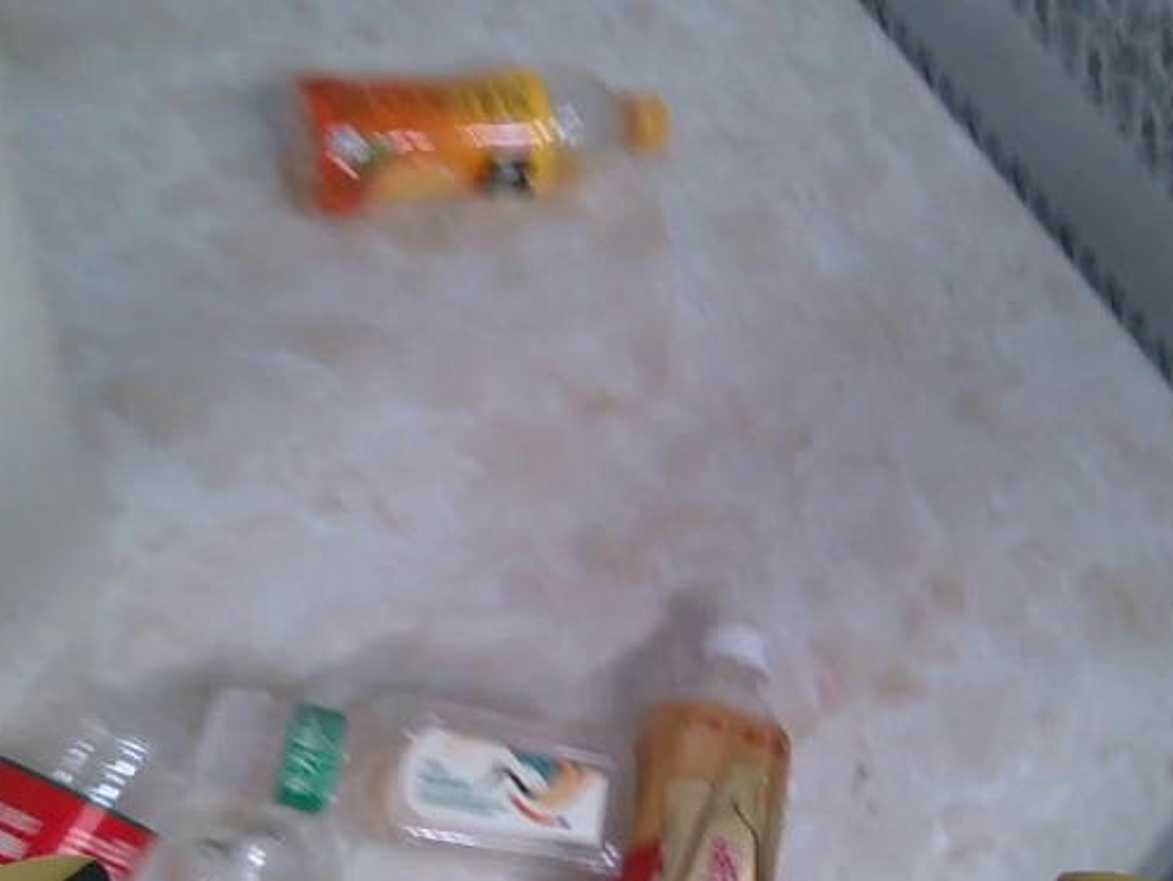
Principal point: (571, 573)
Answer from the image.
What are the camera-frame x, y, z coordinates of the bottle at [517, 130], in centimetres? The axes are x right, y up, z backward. (-2.7, 22.2, -46.2)
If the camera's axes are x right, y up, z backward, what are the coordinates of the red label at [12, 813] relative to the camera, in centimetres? (-17.8, -7.7, -29.2)
